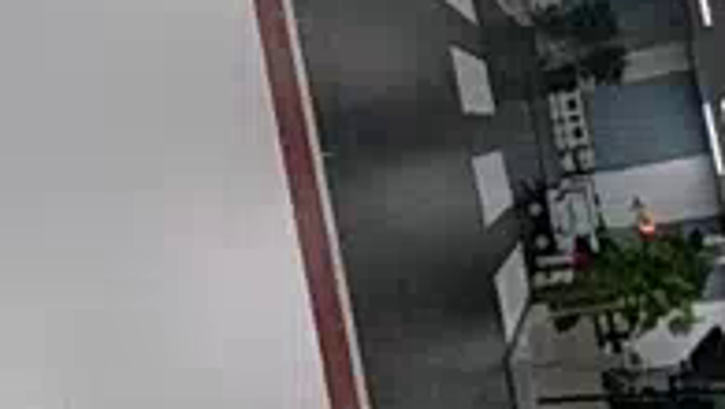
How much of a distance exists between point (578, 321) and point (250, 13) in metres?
9.246

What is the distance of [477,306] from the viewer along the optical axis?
19.076ft

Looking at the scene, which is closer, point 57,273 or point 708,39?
point 57,273

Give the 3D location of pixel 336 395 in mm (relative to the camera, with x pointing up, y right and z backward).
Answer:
(-703, -107, -3039)

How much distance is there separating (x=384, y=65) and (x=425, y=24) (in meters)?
1.575

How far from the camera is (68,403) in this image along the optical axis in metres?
0.320

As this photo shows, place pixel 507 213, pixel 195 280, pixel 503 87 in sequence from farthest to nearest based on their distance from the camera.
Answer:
1. pixel 503 87
2. pixel 507 213
3. pixel 195 280

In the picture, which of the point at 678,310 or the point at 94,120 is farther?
the point at 678,310

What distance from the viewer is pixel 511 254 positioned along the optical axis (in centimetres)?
779.1

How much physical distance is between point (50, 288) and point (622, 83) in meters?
14.573

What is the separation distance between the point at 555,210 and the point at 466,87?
2.972 meters

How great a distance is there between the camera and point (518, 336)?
7.085 metres

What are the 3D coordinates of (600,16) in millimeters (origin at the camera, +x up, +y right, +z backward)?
(3147, 3898, -13912)

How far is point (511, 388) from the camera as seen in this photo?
21.097 feet

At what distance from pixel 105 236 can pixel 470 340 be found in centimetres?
510.6

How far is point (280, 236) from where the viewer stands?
1.790 ft

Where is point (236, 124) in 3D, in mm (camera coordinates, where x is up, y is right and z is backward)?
(51, -81, -505)

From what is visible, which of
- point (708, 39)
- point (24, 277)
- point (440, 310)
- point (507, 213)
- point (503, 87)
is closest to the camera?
point (24, 277)

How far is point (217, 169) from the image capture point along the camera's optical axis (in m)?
0.470

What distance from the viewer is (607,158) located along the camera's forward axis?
14.046 m

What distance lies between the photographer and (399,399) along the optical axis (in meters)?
3.745

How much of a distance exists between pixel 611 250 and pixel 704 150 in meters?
5.254

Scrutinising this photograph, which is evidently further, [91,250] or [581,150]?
[581,150]
